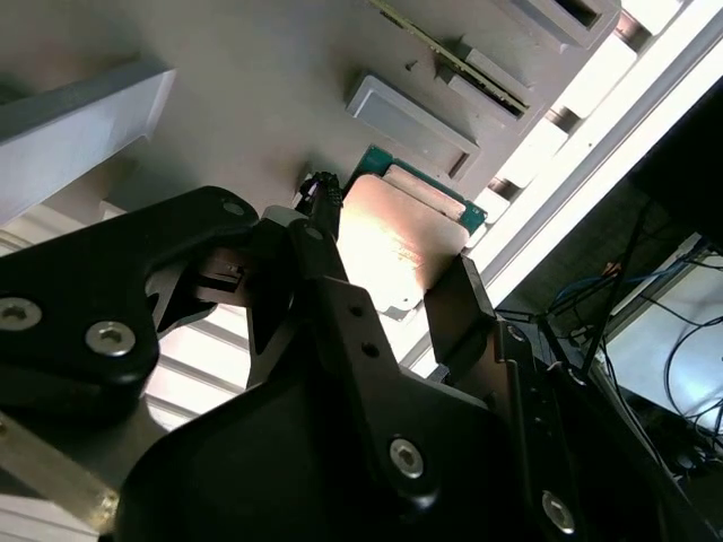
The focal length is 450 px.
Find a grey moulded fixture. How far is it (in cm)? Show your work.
Position in the image: (377, 104)
Edge pixels: (355, 90), (470, 164)
Size in the image = √((470 − 355)² + (164 − 90)²) = 137 px
Real size ≈ 5.7 cm
Distance from the camera = focal length × real size / size in the image = 450 × 5.7 / 137 = 18.7 cm
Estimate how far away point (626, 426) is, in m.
0.102
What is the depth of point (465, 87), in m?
0.165
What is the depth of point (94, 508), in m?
0.059
